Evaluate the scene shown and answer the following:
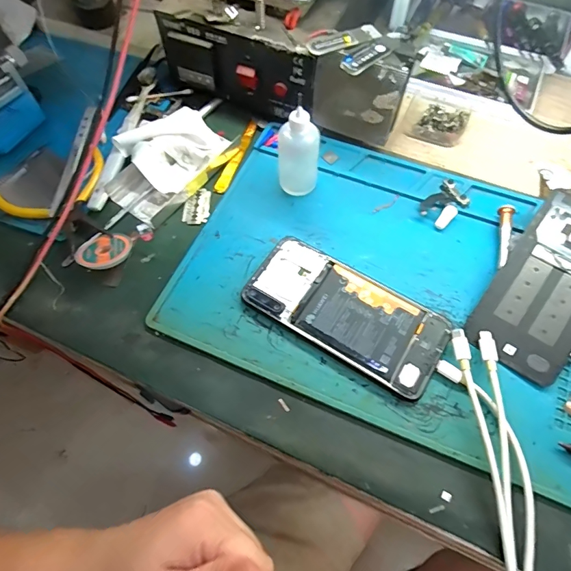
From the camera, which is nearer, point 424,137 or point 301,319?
point 301,319

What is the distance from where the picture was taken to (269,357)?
30.7 cm

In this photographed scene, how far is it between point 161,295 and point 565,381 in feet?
1.042

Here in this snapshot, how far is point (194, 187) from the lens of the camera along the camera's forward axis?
37.6 centimetres

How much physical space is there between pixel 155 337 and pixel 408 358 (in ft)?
0.647

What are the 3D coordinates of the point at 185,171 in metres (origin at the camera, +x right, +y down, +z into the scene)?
(-0.100, -0.115, 0.400)

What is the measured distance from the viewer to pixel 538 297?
0.309m

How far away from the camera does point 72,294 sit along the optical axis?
337 mm

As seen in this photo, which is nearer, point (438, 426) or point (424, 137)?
point (438, 426)

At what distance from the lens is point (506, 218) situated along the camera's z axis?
0.349m

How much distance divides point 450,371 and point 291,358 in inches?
4.64

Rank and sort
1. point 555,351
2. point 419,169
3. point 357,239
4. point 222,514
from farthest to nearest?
point 419,169
point 357,239
point 555,351
point 222,514

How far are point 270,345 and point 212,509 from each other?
12.3 cm

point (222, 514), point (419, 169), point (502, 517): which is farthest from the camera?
point (419, 169)

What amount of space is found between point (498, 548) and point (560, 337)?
0.500ft

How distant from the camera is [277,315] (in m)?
0.315

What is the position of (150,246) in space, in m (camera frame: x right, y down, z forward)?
(-0.121, -0.035, 0.357)

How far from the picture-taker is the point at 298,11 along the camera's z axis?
34.9 cm

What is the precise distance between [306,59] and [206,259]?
0.194 m

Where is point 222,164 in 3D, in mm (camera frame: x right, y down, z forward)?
(-63, -119, 394)

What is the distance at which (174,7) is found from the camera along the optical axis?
1.207 feet

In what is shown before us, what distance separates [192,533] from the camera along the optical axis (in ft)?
0.687
